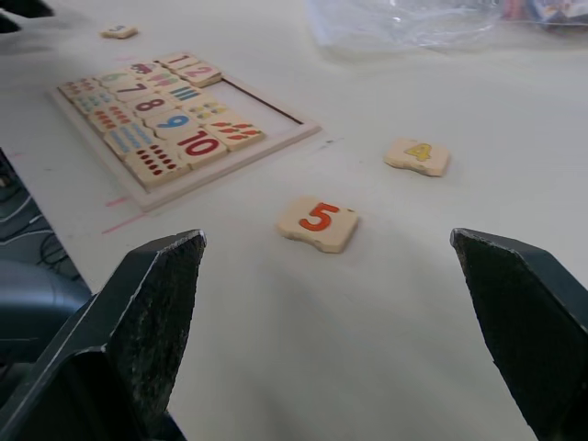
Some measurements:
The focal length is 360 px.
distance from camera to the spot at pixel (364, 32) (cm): 36
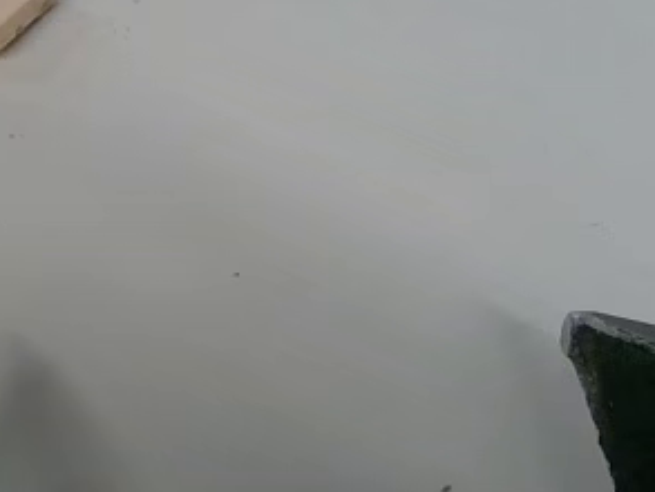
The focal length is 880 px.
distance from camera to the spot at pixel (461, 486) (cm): 11
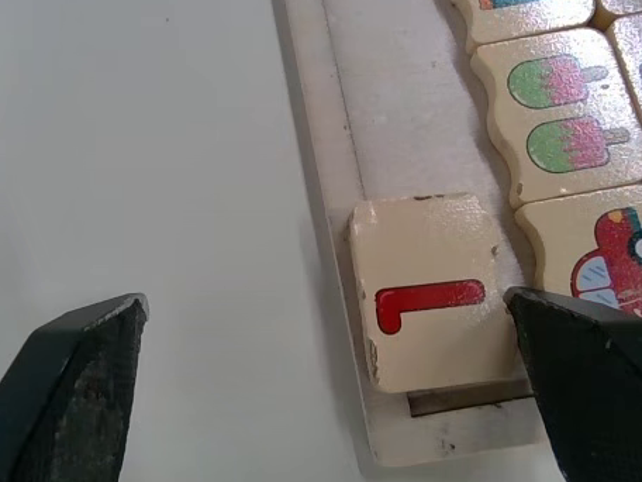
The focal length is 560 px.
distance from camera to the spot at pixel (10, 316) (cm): 11
